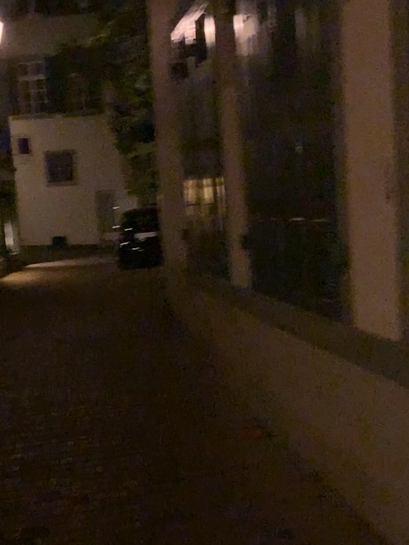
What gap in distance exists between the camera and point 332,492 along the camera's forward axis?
128 inches

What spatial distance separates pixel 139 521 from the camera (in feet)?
10.4

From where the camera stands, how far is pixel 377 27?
2701 mm

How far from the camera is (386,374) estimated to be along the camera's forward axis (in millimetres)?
2770

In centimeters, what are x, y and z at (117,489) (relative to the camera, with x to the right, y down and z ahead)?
(-46, 114, 354)

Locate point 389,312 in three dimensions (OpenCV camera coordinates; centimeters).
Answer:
(76, 17, 279)

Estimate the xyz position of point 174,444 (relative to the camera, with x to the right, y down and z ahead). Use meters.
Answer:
(-0.18, 1.04, 4.10)

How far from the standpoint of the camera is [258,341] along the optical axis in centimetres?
438

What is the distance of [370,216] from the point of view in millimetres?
2855

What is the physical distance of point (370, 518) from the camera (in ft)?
9.42

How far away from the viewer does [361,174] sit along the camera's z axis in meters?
2.86

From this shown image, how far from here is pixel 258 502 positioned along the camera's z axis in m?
3.25
